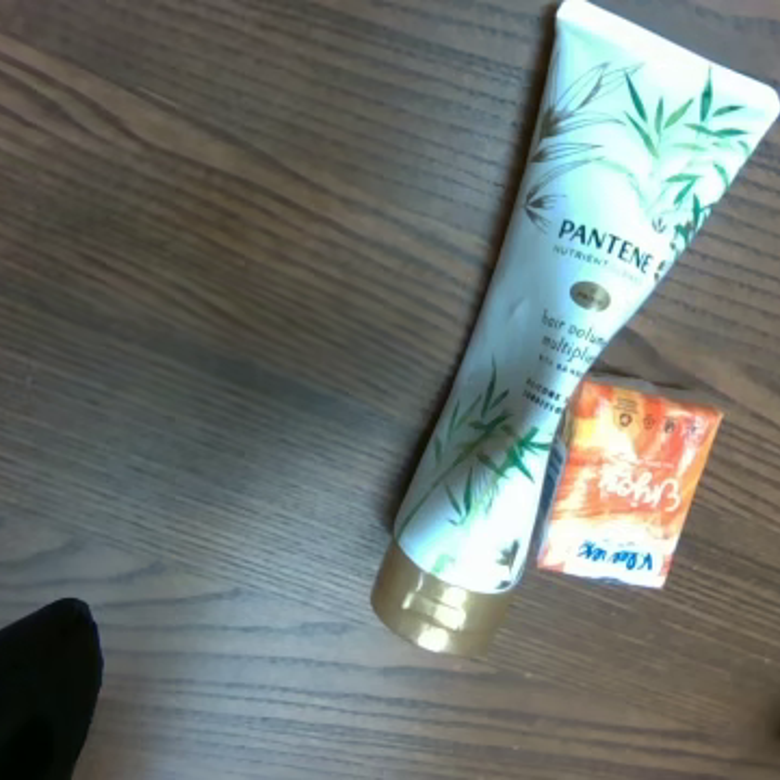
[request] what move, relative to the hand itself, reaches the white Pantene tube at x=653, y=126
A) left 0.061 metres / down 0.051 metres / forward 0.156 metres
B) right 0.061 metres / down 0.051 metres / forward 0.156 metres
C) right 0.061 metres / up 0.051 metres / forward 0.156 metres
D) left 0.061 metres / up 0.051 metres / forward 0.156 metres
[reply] C
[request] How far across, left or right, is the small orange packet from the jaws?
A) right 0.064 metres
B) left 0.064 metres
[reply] A
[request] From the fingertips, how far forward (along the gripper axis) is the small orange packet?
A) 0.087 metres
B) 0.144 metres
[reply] B
